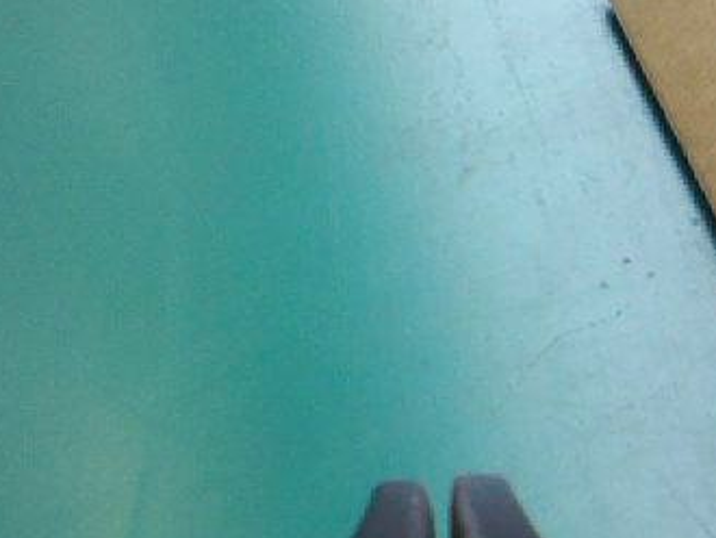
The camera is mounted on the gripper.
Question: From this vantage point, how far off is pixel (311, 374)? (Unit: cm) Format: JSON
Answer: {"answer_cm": 38.3}

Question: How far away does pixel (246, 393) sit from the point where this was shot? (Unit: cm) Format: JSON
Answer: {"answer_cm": 38.5}

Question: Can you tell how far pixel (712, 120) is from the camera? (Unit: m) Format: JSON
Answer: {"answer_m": 0.381}

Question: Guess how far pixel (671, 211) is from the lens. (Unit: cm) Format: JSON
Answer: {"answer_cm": 38.7}

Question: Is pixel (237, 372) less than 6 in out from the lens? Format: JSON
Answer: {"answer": false}

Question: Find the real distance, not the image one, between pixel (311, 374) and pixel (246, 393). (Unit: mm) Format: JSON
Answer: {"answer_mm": 24}

